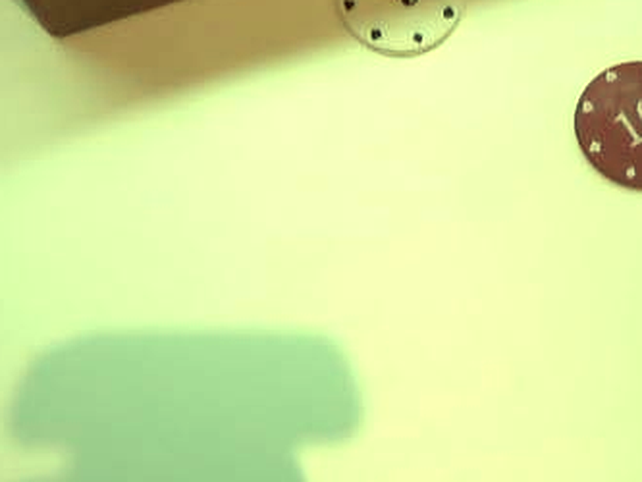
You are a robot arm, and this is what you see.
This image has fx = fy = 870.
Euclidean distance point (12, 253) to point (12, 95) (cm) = 4.6
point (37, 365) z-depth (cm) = 24.1
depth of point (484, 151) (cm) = 24.8
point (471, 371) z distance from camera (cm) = 23.4
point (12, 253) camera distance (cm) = 24.8
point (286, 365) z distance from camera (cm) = 23.8
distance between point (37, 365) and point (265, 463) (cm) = 6.6
